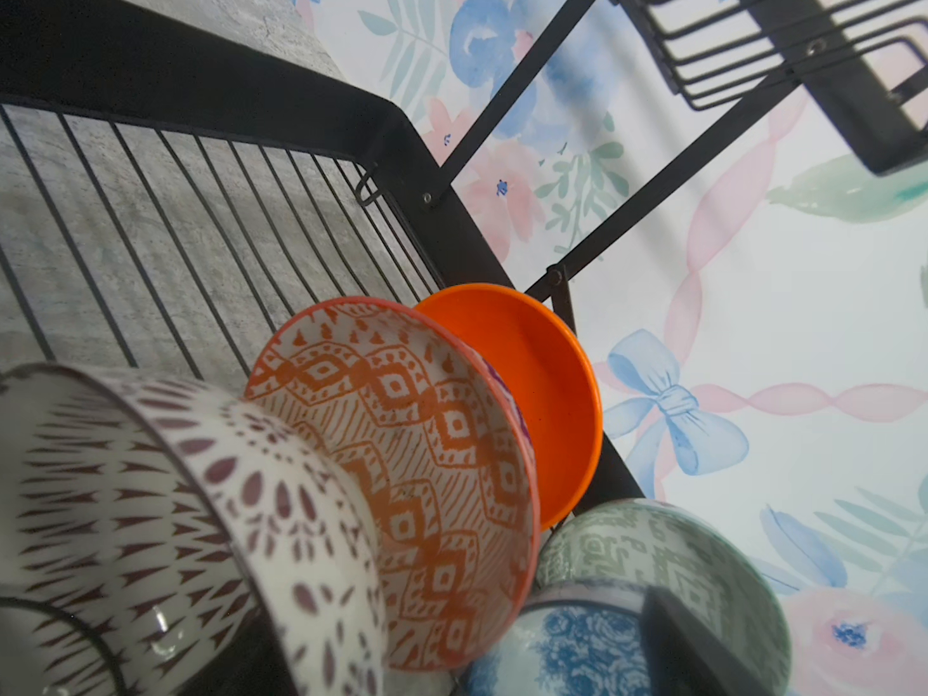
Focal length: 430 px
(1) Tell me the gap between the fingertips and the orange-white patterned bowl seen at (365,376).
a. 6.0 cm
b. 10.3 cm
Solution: b
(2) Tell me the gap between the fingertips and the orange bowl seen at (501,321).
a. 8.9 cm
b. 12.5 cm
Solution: b
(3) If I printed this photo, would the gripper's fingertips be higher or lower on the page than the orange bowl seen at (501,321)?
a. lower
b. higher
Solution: a
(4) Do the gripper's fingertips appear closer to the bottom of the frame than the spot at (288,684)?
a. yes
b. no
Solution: b
